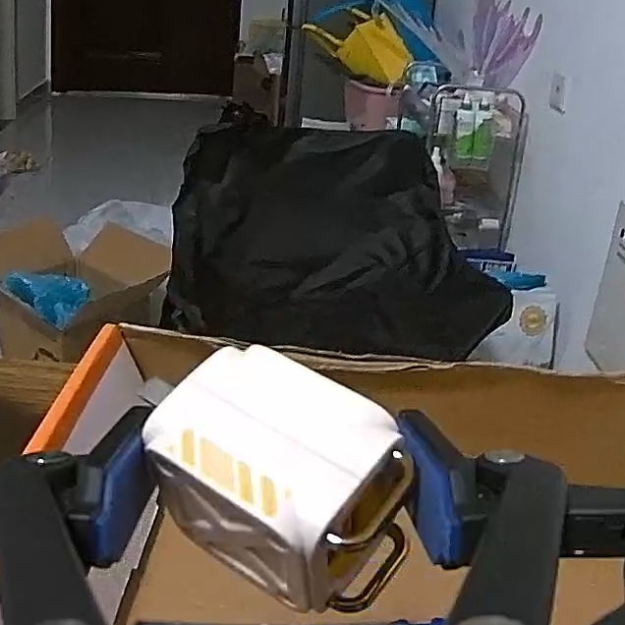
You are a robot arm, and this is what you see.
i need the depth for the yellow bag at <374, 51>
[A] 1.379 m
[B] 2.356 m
[B] 2.356 m
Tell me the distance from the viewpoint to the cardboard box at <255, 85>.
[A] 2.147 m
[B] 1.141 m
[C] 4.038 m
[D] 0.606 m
[C] 4.038 m
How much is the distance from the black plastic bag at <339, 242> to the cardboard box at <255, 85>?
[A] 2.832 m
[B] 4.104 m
[A] 2.832 m
